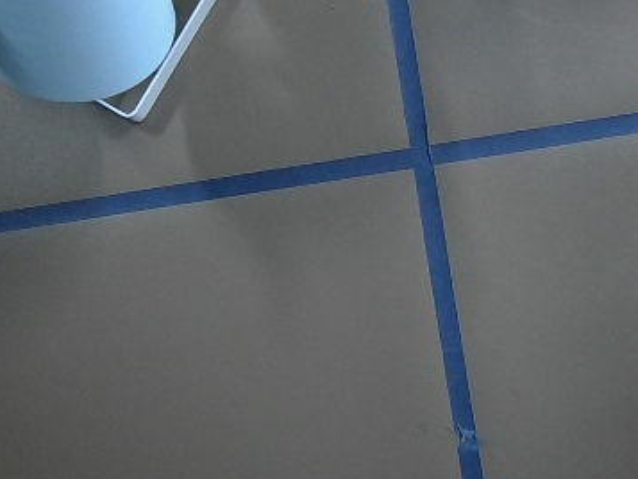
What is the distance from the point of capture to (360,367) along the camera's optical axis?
0.398 meters

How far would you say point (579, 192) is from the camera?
1.284 ft

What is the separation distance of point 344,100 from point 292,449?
16.9cm

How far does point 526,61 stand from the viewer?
39.5 centimetres

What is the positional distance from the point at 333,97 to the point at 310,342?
0.119m

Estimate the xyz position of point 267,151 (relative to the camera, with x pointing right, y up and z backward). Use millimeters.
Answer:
(-25, 43, -405)

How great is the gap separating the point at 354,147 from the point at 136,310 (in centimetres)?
13.1

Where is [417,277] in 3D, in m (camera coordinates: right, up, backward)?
(0.047, -0.018, -0.397)

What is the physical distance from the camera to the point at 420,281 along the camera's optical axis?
39.7cm

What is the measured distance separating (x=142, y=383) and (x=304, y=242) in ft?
0.339

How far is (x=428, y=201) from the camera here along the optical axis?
39.8 centimetres

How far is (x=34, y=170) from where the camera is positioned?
0.414 meters

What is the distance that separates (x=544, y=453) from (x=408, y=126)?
0.168 metres

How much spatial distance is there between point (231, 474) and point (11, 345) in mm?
124

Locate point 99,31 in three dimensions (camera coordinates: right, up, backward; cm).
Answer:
(-7.6, 7.2, -29.2)

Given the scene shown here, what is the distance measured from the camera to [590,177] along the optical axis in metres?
0.391

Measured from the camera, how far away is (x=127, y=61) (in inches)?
12.17

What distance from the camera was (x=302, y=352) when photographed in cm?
40.0
